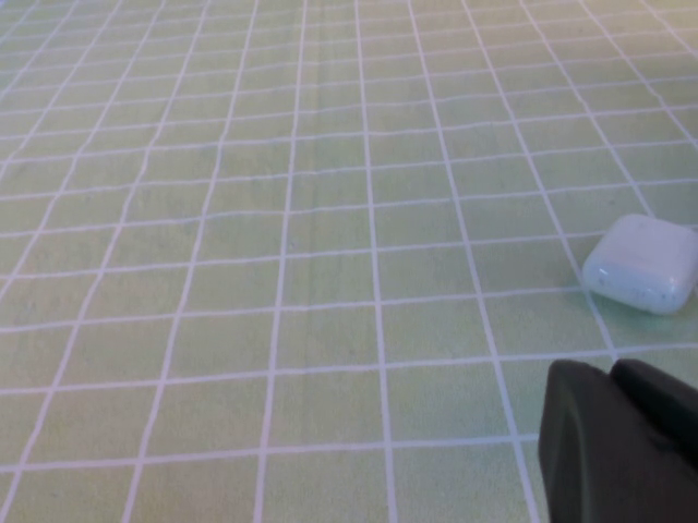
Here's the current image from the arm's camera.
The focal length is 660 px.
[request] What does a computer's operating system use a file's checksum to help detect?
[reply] Corruption or changes in the data
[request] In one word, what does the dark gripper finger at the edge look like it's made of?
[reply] Rubber
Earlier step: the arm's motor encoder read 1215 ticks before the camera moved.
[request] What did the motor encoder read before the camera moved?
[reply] 1215 ticks
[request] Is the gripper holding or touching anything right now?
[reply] The gripper doesn't appear to be holding anything.
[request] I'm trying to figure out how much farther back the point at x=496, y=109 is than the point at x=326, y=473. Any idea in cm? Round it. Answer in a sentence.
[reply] Subtracting the depth of the point at x=326, y=473 from that of the point at x=496, y=109 gives 19 centimeters.
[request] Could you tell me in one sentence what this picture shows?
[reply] A small, pale, rounded block-like object sits on a light green surface with a white grid pattern, with part of a dark gripper visible in the lower right corner.
